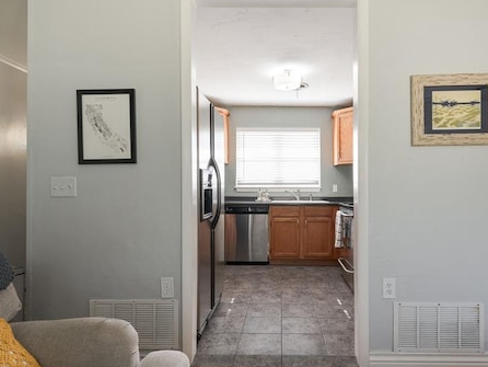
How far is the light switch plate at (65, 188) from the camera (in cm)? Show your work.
Endpoints: (50, 186), (77, 186)
True size ≈ 17.2 cm
Size in pixels = 77 − 50 = 27 px
Focal length ≈ 330 px
Depth = focal length × true size / size in pixels = 330 × 17.2 / 27 = 210.2 cm
